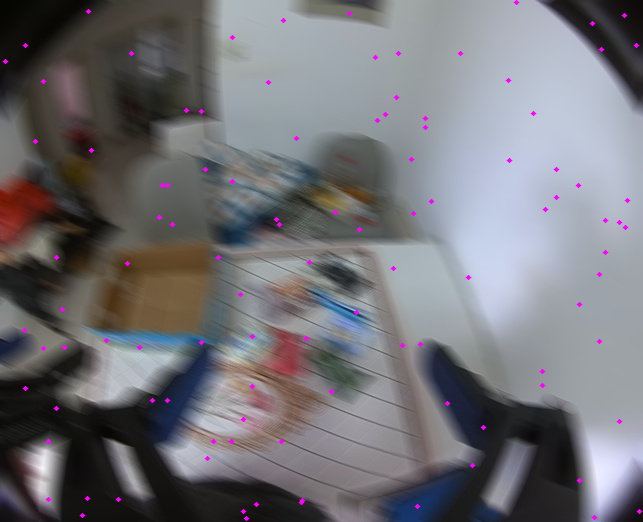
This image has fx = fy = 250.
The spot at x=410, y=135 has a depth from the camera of 96.8 centimeters.
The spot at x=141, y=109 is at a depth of 268.4 centimeters.
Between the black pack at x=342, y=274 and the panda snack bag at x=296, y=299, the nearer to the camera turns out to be the panda snack bag.
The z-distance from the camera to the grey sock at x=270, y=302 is 54.7 centimeters.
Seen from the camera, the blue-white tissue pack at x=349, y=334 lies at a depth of 53.9 centimeters.
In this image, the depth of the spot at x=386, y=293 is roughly 64.1 centimeters.
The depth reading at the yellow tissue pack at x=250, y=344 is 47.9 centimeters.
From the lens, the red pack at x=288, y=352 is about 49.4 centimeters away.
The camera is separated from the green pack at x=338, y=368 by 46.7 centimeters.
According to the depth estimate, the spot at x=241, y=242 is 113.0 centimeters from the camera.
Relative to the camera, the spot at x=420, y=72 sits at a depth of 75.9 centimeters.
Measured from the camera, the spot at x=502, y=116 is 43.6 centimeters away.
